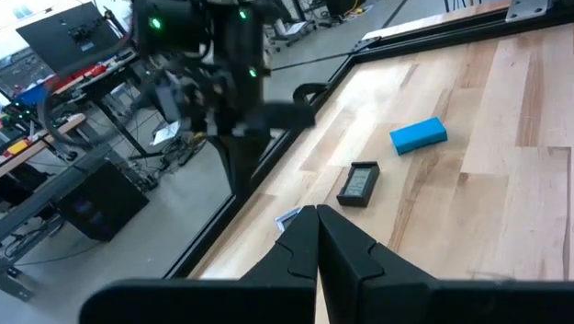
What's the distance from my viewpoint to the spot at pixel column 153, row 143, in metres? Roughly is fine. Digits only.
3.4
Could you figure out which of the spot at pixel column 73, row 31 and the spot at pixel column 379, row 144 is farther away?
spot at pixel column 73, row 31
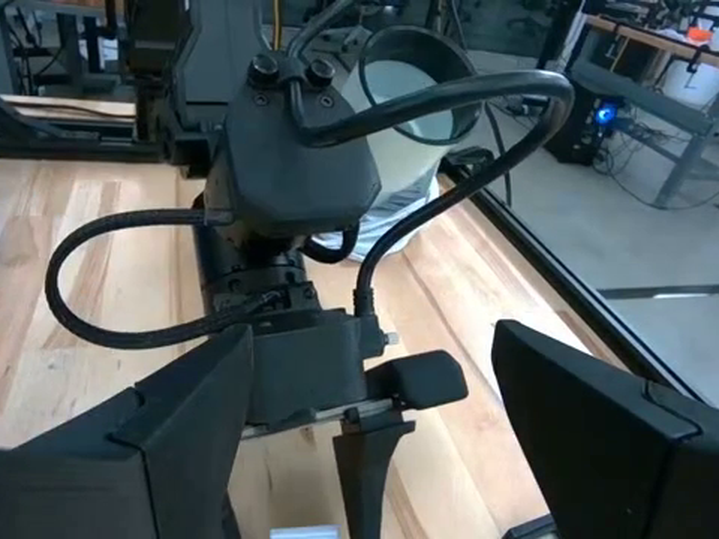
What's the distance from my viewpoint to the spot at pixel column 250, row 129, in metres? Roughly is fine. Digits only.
0.2
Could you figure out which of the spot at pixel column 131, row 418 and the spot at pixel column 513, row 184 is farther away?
spot at pixel column 513, row 184
